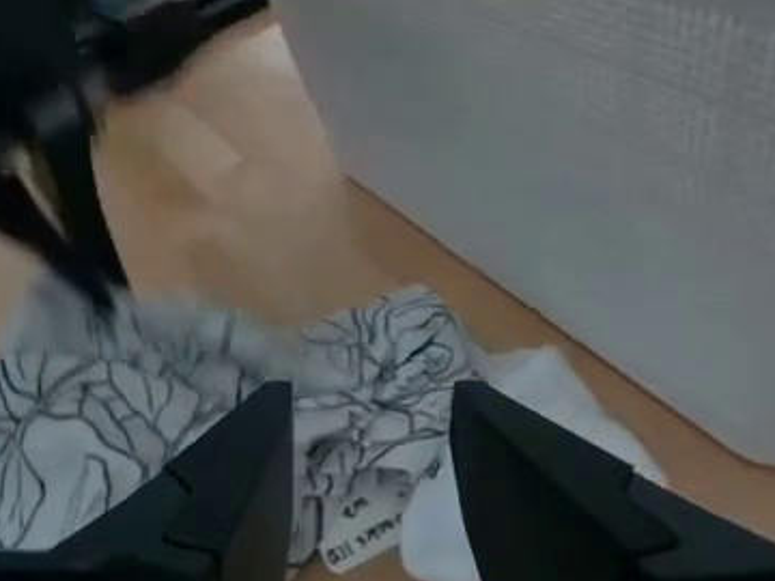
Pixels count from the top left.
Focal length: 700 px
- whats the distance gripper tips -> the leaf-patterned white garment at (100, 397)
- around 23.1 centimetres
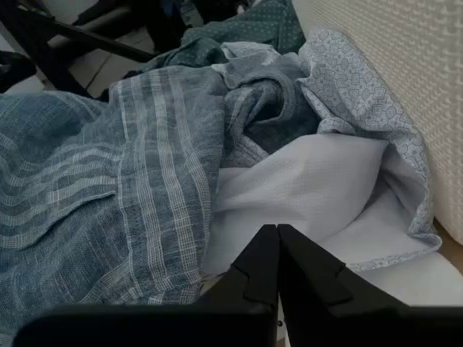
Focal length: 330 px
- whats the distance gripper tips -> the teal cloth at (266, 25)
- around 42.1 centimetres
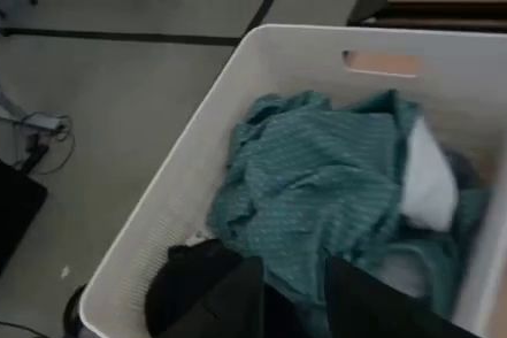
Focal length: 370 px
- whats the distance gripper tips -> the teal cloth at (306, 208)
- around 24.7 centimetres
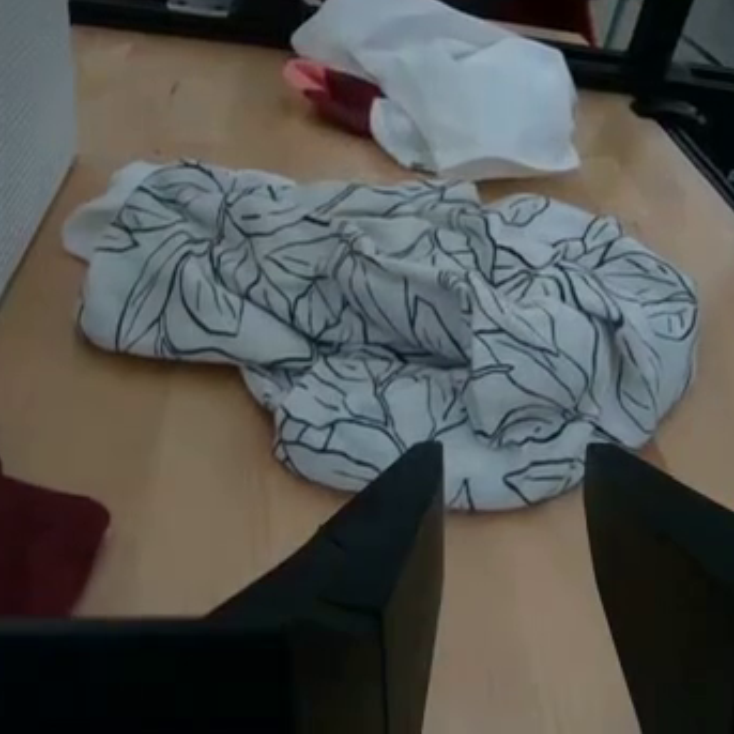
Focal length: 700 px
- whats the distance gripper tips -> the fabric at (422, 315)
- around 18.5 centimetres
